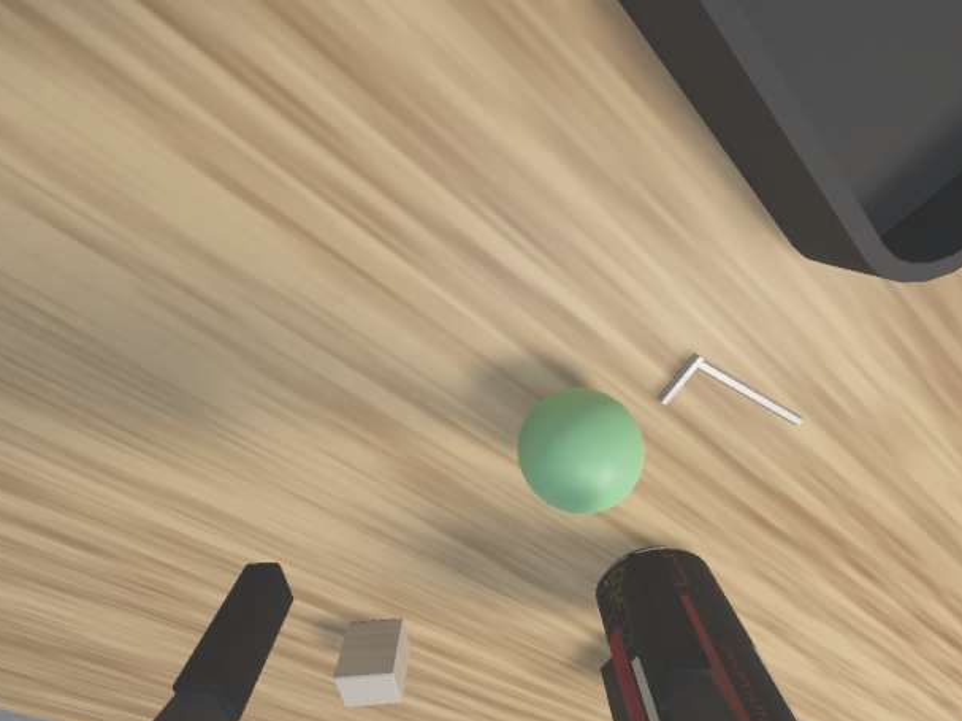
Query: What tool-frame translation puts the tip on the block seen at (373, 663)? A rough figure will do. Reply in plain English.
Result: 4 cm left, 10 cm down and 3 cm forward in the hand's frame.
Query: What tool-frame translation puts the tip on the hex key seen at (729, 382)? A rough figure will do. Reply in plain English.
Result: 9 cm right, 3 cm up and 5 cm forward in the hand's frame.
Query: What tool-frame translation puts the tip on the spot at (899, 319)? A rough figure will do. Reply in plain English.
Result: 15 cm right, 5 cm up and 6 cm forward in the hand's frame.
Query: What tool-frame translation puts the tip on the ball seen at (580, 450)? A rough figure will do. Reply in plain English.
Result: 3 cm right, 2 cm up and 2 cm forward in the hand's frame.
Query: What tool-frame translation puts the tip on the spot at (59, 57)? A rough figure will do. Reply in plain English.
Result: 9 cm left, 12 cm up and 6 cm forward in the hand's frame.
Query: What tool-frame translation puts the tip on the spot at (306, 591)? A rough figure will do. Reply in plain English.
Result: 8 cm left, 8 cm down and 5 cm forward in the hand's frame.
